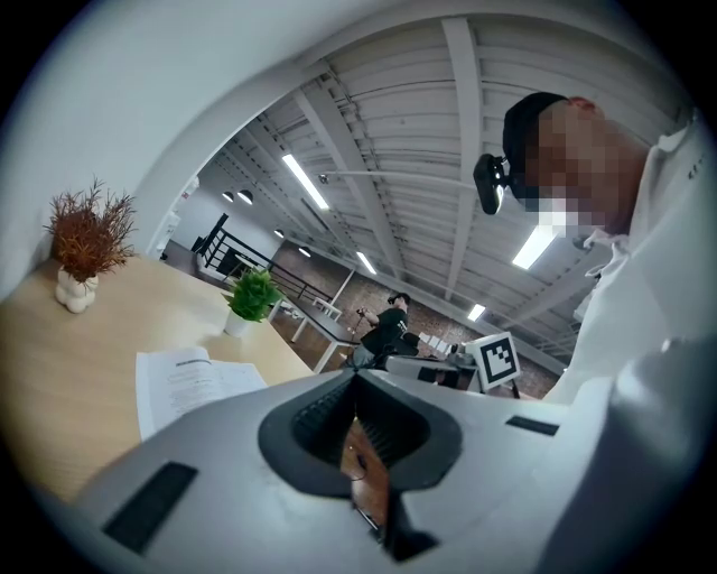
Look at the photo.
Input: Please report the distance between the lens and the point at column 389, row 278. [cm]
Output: approximately 489 centimeters
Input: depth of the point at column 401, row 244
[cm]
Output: approximately 380 centimeters
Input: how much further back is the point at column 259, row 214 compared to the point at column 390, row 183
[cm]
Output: approximately 243 centimeters
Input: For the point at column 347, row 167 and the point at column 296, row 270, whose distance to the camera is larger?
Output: the point at column 296, row 270
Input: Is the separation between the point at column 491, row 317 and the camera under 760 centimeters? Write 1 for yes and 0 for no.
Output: 1
